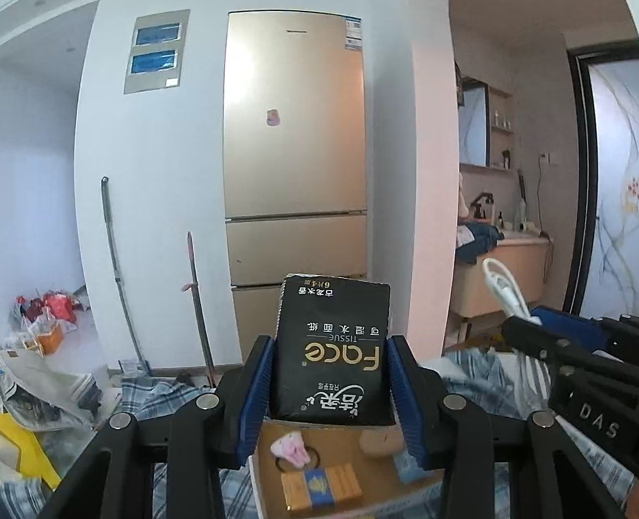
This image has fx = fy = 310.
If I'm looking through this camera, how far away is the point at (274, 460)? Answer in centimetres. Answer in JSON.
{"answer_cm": 33.6}

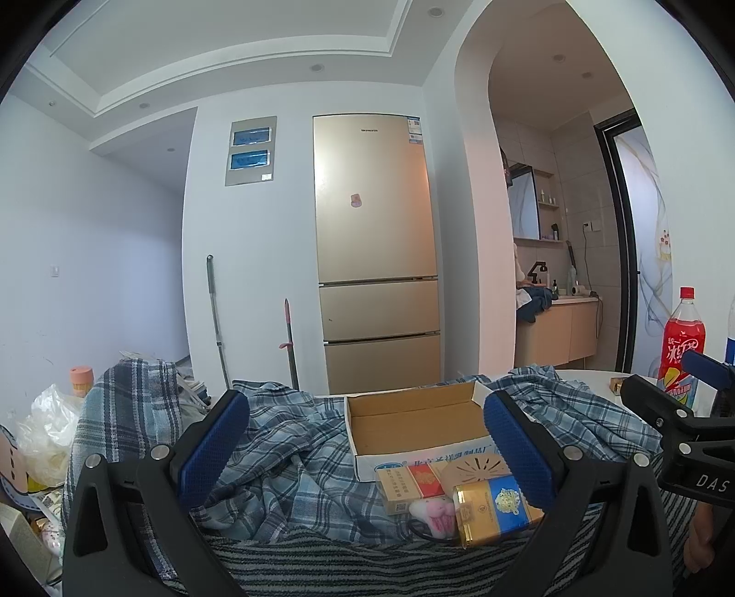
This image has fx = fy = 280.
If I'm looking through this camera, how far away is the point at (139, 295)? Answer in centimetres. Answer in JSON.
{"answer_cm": 244.8}

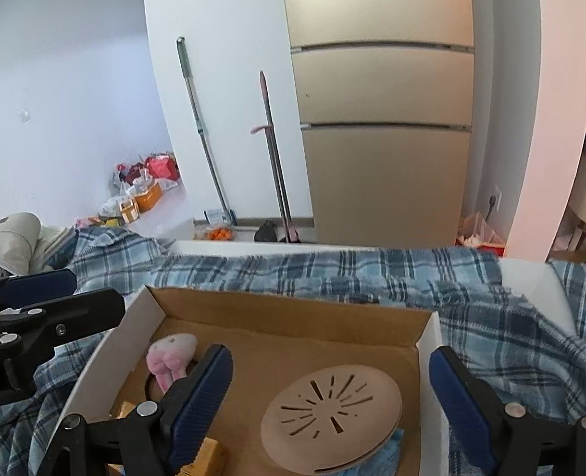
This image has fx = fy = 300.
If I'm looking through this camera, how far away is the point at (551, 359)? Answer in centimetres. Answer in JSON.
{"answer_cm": 12.7}

